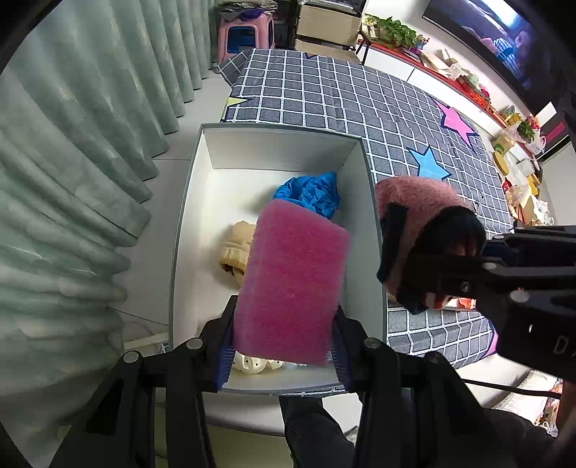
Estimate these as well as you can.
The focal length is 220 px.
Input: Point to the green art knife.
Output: Green art knife not found.
Input: Find the white box. Give the pixel, then the depth in cm.
Output: [284, 151], 28.3 centimetres
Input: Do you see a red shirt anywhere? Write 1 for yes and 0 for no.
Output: 0
